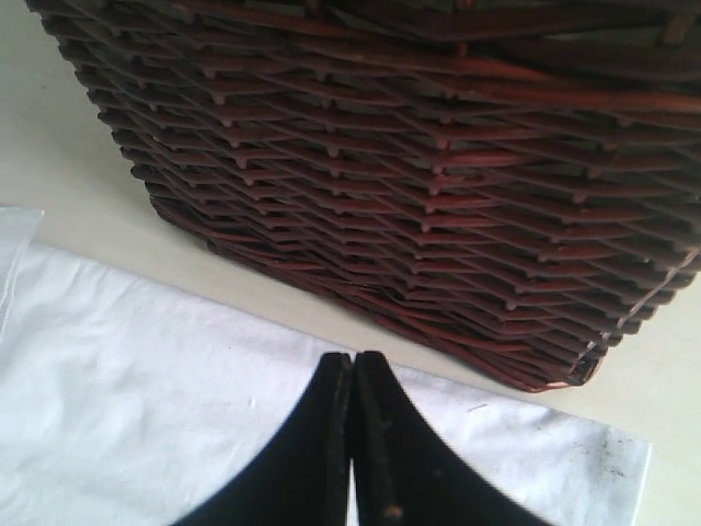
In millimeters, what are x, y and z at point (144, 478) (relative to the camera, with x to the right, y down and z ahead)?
(-105, 121, 279)

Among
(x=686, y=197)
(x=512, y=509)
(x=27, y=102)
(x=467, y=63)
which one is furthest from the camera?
(x=27, y=102)

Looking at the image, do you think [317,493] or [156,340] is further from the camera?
[156,340]

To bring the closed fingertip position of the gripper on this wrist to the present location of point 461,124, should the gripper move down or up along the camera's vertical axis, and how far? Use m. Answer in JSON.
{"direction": "up", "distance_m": 0.068}

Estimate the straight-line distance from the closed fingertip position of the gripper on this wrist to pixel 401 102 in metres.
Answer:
0.087

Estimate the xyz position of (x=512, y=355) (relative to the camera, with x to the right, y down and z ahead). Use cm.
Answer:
(8.4, 5.8, 27.7)

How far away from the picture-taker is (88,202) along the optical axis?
1.235 feet

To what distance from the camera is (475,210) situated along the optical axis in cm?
19.3

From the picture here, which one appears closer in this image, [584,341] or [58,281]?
[584,341]

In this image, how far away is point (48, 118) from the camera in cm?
42.0

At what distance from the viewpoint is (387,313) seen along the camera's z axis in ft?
0.988

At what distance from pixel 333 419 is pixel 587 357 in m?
0.216

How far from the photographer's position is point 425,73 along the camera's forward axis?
0.472ft

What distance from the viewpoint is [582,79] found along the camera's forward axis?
0.131m

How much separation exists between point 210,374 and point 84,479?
0.079 meters

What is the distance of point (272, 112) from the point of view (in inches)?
7.67

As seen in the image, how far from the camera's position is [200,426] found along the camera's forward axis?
11.46 inches

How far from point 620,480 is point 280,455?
0.262 metres

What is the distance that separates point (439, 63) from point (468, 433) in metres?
0.213

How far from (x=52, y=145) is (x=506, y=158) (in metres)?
0.364

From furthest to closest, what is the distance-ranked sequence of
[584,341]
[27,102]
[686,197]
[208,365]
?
1. [27,102]
2. [208,365]
3. [584,341]
4. [686,197]

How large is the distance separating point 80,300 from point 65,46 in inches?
6.28

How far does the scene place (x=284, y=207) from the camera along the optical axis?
0.837 feet

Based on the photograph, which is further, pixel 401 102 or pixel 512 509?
pixel 401 102

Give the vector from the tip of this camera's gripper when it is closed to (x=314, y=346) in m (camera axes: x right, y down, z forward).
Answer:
(-0.021, 0.028, 0.194)

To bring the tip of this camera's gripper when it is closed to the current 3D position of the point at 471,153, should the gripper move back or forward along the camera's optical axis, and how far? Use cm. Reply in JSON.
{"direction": "forward", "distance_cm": 4.7}

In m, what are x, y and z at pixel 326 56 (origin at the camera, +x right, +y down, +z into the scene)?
(-0.006, -0.055, 0.160)
